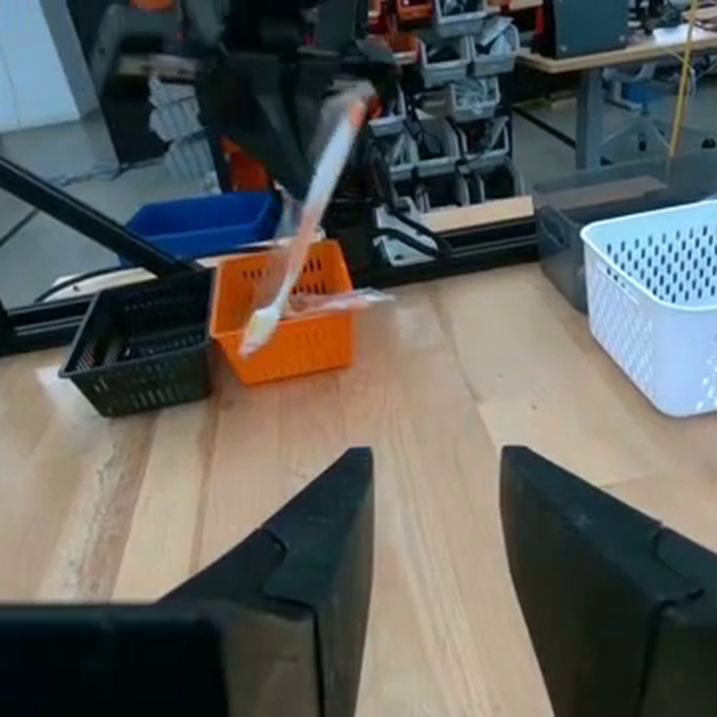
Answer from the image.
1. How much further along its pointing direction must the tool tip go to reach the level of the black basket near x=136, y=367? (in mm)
343 mm
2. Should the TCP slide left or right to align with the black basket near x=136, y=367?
left
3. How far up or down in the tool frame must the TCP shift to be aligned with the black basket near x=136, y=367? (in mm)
down by 114 mm
